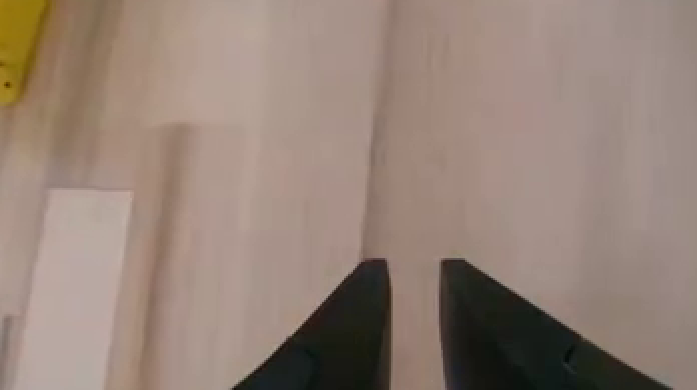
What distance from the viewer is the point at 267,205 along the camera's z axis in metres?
0.221

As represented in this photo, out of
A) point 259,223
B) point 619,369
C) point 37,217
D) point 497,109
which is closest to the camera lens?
point 619,369

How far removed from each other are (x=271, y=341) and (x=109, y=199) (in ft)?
0.285

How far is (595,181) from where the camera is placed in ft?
0.604

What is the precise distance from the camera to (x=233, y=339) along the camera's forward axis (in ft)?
0.710

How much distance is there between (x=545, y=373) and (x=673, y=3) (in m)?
0.158

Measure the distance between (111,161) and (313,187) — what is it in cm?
8.7

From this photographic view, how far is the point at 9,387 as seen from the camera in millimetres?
247

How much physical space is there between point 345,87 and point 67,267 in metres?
0.127

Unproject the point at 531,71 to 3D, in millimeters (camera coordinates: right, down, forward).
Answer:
(56, -38, 197)

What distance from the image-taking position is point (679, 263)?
0.173 m

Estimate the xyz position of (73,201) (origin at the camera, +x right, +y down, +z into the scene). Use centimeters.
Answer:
(-10.7, 0.2, 25.2)

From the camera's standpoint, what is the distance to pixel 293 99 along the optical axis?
225 mm

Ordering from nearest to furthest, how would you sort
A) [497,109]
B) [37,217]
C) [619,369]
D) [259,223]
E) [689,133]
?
[619,369] < [689,133] < [497,109] < [259,223] < [37,217]

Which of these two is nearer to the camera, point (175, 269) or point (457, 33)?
point (457, 33)

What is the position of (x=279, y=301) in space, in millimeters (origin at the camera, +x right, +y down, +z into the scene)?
(-22, 34, 213)

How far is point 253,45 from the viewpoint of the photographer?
0.771ft

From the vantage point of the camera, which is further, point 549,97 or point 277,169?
point 277,169

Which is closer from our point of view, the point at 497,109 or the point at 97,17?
the point at 497,109

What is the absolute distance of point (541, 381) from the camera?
6.5cm

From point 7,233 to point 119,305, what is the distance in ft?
0.214

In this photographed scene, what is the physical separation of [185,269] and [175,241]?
11 mm

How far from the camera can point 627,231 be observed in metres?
0.179
